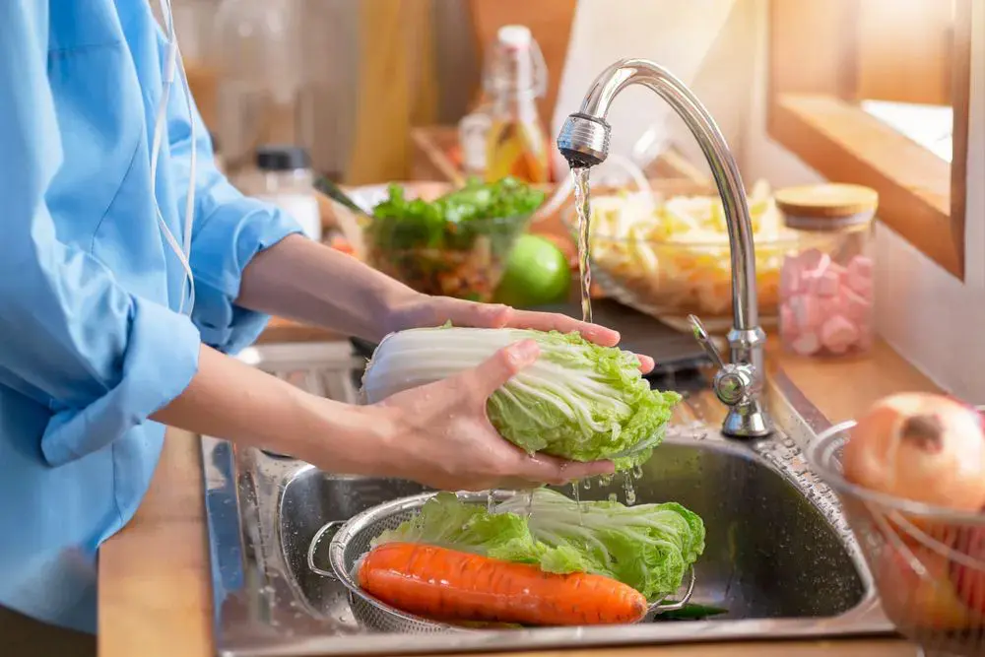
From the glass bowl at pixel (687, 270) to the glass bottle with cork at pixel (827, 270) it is 0.14 m.
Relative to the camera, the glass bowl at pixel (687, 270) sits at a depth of 1.88 m.
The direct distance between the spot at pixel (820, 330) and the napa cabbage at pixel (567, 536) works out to 0.47 m.
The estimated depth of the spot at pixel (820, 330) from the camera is 1.84 m.
